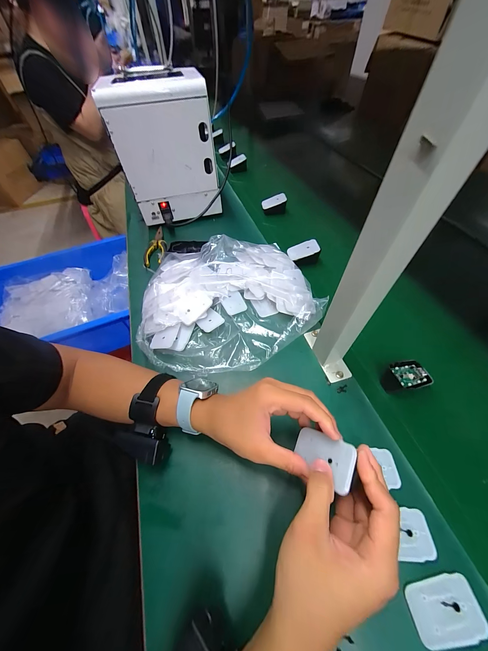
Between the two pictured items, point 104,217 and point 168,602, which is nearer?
point 168,602

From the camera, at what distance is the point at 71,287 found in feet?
2.518

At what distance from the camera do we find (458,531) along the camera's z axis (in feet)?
0.879

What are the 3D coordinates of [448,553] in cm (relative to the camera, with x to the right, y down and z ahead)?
(22.4, 25.1, 25.4)

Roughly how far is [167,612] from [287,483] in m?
0.170

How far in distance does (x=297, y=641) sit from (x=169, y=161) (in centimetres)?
72.6

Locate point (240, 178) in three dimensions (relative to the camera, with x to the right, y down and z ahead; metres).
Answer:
(-0.012, -0.533, 0.837)

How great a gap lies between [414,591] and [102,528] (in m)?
0.432

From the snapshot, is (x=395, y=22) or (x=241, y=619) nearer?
(x=241, y=619)

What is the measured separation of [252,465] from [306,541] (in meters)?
0.133

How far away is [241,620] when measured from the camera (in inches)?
8.59

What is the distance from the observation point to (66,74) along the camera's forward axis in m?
0.896

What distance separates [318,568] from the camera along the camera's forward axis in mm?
171

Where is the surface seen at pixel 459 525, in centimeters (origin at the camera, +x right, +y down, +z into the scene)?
(25.3, 23.5, 27.1)

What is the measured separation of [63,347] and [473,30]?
47.1cm

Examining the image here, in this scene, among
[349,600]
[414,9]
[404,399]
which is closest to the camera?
[349,600]

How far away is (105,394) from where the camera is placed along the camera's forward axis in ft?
1.096

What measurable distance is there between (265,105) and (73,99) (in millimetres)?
1003

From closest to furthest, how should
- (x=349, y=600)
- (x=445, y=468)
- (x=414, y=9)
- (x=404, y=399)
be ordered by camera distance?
1. (x=349, y=600)
2. (x=445, y=468)
3. (x=404, y=399)
4. (x=414, y=9)

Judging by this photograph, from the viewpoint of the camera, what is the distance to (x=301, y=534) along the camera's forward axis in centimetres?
18.6

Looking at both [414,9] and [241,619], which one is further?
[414,9]

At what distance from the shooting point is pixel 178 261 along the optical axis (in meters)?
0.503

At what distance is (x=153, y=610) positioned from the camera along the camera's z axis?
0.234 m
